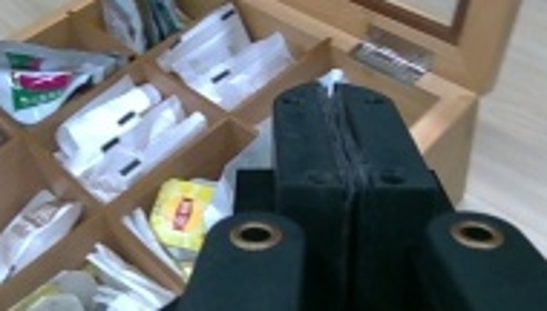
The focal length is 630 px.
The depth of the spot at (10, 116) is 30.4 centimeters.
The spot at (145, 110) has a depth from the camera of 31.5 centimeters.
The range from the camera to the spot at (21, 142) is 29.3 centimeters.
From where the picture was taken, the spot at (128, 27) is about 33.5 centimeters away.
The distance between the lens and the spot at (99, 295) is 25.7 centimeters.
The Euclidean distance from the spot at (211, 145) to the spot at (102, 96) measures 6.9 centimeters.
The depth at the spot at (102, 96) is 31.2 centimeters.
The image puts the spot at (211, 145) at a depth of 28.3 centimeters.
